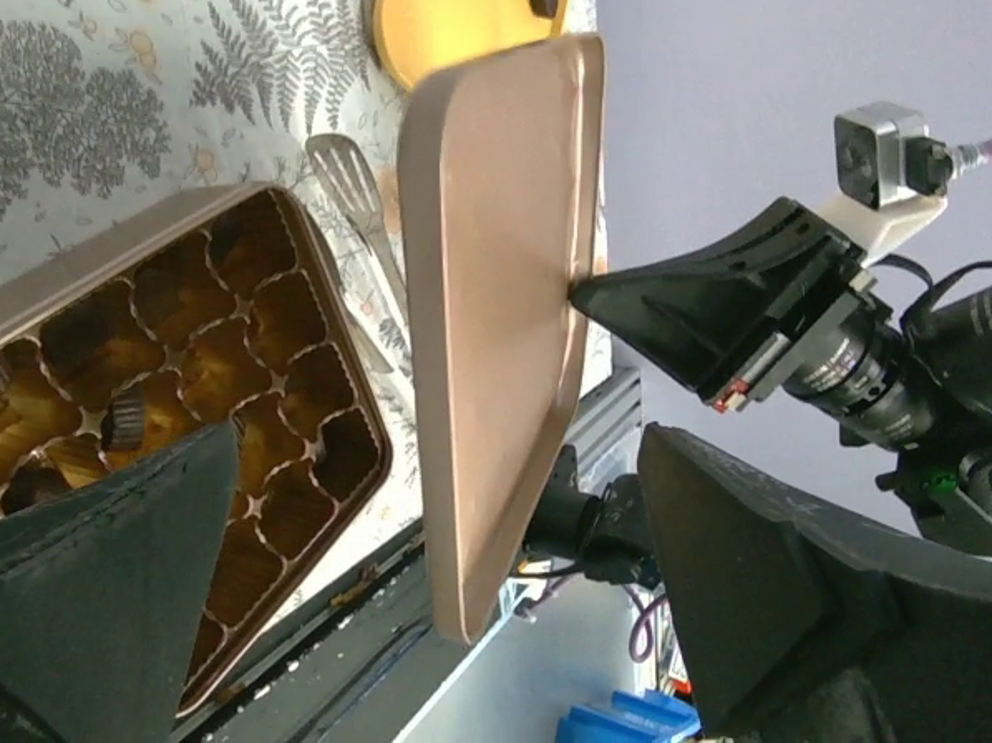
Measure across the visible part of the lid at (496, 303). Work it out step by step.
Physical size: about 18.3 cm
Endpoints: (488, 623), (503, 53)
Apparent size = sqrt((503 - 488)^2 + (623 - 53)^2) = 570 px
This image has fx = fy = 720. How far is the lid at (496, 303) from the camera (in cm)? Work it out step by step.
Depth = focal length * physical size / apparent size = 720 * 18.3 / 570 = 23.1 cm
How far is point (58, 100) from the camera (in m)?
0.30
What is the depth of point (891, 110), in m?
0.33
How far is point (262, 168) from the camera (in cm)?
39.7
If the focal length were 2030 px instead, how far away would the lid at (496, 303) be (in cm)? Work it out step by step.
Depth = focal length * physical size / apparent size = 2030 * 18.3 / 570 = 65.2 cm
